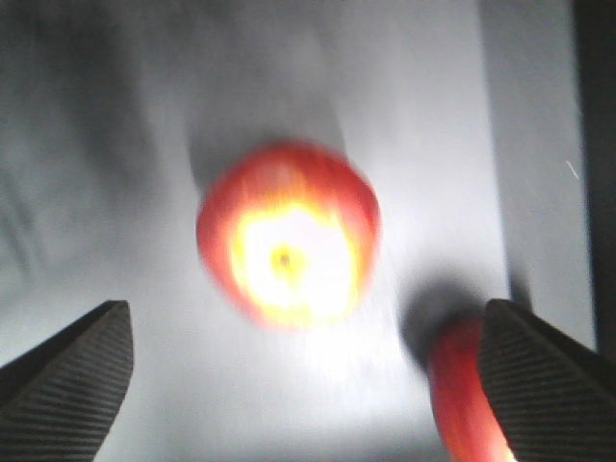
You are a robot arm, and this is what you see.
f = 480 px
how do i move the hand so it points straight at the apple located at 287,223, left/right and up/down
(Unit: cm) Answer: 0.7 cm to the left, 1.0 cm up
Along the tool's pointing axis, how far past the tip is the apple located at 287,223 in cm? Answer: roughly 5.5 cm
